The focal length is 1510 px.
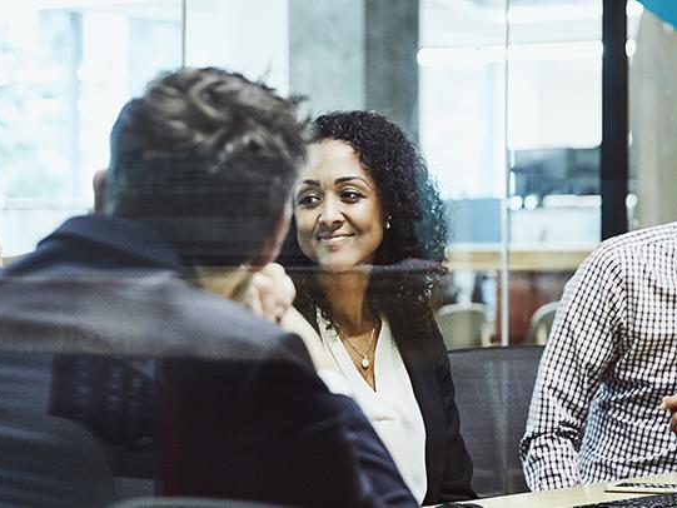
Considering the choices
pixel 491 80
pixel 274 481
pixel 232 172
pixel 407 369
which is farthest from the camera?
pixel 491 80

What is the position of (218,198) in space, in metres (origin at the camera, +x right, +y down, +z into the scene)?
(-0.14, -0.07, 1.80)

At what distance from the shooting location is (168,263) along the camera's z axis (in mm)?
1758

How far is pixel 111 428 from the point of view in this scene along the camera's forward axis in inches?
72.8

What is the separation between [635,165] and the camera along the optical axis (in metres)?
3.65

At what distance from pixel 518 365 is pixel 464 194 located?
1.67 feet

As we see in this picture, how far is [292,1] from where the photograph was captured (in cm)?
242

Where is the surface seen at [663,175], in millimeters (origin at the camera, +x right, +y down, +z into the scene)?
(767, -184, 3564)

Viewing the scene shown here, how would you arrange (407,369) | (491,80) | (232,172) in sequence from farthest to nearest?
(491,80), (407,369), (232,172)

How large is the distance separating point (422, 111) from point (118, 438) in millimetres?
1300

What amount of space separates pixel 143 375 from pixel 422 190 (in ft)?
3.30

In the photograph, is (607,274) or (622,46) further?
(622,46)

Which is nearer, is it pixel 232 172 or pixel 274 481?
pixel 274 481

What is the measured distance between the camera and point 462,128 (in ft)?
10.7

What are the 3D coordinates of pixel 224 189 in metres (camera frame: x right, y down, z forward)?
(-0.13, -0.08, 1.78)

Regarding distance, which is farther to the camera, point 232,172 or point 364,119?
point 364,119

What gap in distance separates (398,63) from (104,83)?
1.04 metres

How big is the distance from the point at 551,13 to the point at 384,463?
2.31 m

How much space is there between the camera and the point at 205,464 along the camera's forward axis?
1.54m

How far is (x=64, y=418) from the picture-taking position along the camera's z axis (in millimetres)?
1803

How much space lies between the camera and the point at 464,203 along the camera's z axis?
10.7ft

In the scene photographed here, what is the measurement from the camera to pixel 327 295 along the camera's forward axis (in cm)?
224

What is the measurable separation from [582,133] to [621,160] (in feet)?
0.40
